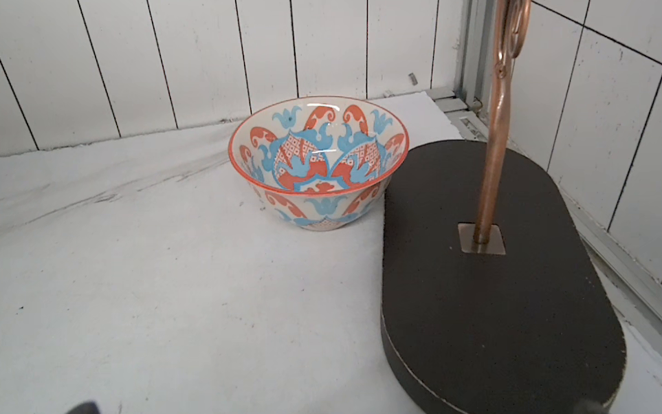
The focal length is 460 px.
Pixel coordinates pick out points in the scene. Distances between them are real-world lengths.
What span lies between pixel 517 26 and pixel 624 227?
0.709 ft

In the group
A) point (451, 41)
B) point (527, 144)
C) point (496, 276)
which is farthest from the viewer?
point (451, 41)

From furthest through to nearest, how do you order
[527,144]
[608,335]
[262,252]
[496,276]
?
[527,144] > [262,252] > [496,276] > [608,335]

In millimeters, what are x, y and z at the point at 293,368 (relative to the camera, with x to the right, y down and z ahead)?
(-20, 78, 251)

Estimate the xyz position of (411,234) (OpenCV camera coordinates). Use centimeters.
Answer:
(5.2, 1.5, 29.7)

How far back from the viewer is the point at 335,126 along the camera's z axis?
36.9 cm

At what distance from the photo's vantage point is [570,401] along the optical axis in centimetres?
21.2

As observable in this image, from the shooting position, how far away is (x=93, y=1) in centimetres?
39.1

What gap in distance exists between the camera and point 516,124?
0.460 meters

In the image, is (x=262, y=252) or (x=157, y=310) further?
(x=262, y=252)

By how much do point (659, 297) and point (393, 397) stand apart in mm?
209

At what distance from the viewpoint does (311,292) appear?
0.289 meters

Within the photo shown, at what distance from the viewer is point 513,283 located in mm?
262

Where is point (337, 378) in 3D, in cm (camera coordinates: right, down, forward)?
(0.4, 8.1, 24.5)

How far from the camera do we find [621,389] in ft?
0.767

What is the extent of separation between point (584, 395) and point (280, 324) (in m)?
0.156

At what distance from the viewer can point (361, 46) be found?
48.3cm

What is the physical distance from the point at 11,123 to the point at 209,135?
18.3 cm

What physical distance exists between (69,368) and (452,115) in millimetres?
402

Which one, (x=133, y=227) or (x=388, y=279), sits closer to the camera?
(x=388, y=279)

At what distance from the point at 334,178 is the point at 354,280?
0.094 meters

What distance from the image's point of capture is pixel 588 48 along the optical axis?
1.152 ft

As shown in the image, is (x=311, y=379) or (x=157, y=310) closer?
(x=311, y=379)
